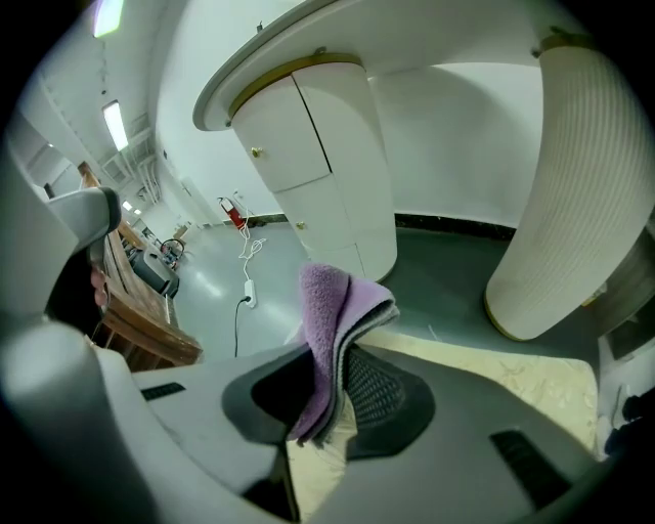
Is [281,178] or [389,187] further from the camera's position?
[389,187]

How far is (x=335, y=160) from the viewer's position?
0.301 m

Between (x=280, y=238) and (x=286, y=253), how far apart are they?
0.237 metres

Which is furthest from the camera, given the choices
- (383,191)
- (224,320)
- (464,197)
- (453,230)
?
(224,320)

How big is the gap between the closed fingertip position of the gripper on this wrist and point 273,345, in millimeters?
653

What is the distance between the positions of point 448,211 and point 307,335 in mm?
851

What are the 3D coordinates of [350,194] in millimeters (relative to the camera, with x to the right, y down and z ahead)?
(54, -175, 366)

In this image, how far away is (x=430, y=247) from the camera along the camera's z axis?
2.249 feet

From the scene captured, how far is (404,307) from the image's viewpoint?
55.8cm

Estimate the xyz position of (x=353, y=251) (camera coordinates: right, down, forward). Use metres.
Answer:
(0.080, -0.043, 0.496)

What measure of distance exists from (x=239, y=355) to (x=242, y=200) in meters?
1.560

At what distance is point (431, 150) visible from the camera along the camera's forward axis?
47.6 cm

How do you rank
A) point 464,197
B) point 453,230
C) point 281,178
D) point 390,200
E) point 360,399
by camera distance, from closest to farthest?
point 360,399
point 281,178
point 390,200
point 464,197
point 453,230

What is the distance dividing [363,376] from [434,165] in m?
0.779

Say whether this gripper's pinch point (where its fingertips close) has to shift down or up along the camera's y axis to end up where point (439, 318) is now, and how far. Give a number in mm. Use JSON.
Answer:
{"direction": "down", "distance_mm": 144}

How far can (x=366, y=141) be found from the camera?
11.75 inches

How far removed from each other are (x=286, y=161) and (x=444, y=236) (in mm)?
803

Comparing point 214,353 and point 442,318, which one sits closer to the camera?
point 442,318

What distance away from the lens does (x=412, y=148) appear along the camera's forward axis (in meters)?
0.511

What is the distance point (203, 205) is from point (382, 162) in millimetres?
3162

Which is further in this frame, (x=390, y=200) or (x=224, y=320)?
(x=224, y=320)

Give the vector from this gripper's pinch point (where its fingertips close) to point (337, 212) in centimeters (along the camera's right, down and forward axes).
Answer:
(2.8, -19.0, 28.6)

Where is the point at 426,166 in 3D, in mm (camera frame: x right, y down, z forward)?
(418, -424, 536)

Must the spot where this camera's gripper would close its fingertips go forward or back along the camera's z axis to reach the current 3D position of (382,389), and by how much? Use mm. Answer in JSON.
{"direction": "back", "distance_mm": 46}

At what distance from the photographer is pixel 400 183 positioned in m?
0.661

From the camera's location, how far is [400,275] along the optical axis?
0.654 metres

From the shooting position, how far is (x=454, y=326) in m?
0.437
